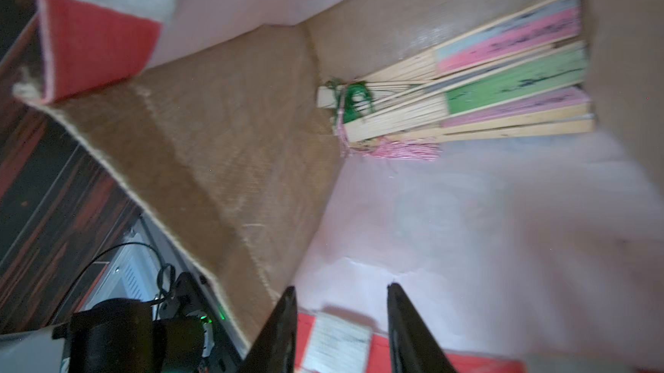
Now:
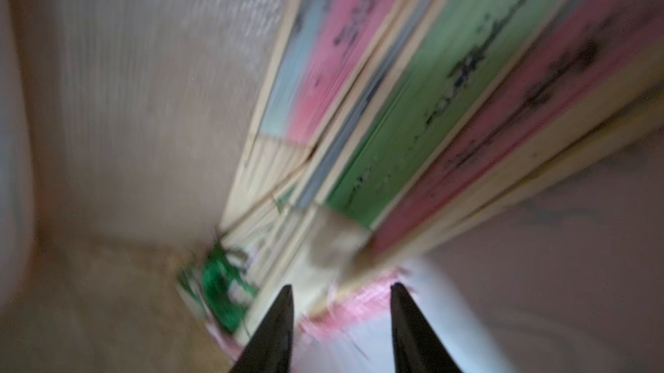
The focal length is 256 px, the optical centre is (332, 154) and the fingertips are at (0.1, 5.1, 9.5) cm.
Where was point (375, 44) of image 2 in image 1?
[503, 57]
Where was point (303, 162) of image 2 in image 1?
[431, 79]
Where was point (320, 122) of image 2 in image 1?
[456, 68]
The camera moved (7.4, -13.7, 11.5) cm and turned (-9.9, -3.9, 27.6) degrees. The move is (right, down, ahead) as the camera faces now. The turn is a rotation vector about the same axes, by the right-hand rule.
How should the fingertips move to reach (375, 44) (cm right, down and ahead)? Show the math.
In image 1: (503, 57)
Lens distortion: small, but non-square pixels can throw off triangulation
Depth by eye ≈ 7.7 cm
Right of the camera ≈ 1.3 cm
Down from the camera ≈ -3.1 cm
From the fingertips = (right, down, depth) - fingertips = (1.3, -3.1, 7.7) - (0.1, 5.1, 9.5) = (1.2, -8.2, -1.8) cm
Between the fingers? no
